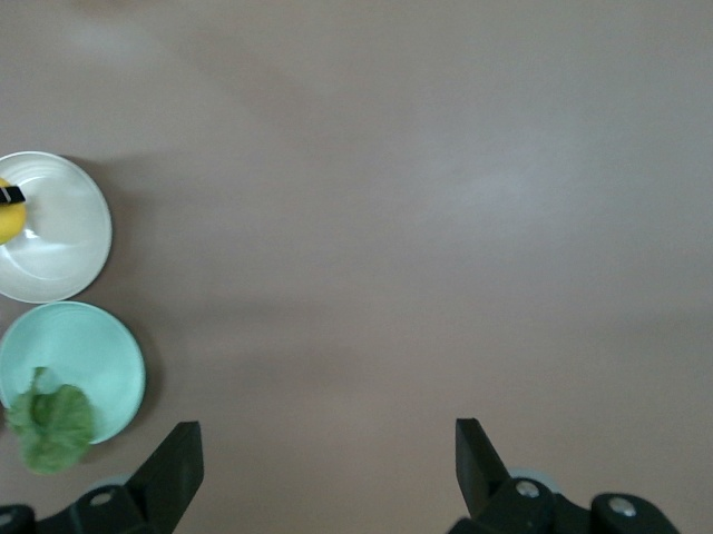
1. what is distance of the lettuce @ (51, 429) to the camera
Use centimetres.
around 56.1 centimeters
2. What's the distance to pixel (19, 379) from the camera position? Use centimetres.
around 58.3 centimeters
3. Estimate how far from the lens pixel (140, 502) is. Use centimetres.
around 11.1 centimeters
